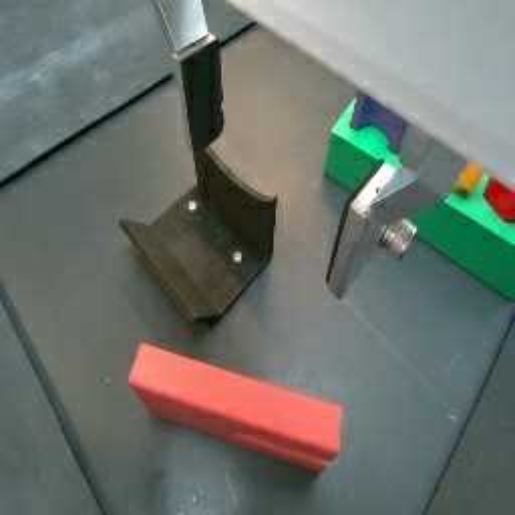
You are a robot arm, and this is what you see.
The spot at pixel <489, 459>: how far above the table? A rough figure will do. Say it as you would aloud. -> one inch
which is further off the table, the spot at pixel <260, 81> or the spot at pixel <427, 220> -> the spot at pixel <427, 220>
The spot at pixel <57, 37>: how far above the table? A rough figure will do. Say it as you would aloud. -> three inches
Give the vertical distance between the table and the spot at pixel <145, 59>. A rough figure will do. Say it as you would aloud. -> one inch
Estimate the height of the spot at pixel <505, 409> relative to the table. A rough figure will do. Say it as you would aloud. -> one inch
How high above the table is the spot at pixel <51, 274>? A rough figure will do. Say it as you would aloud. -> zero inches
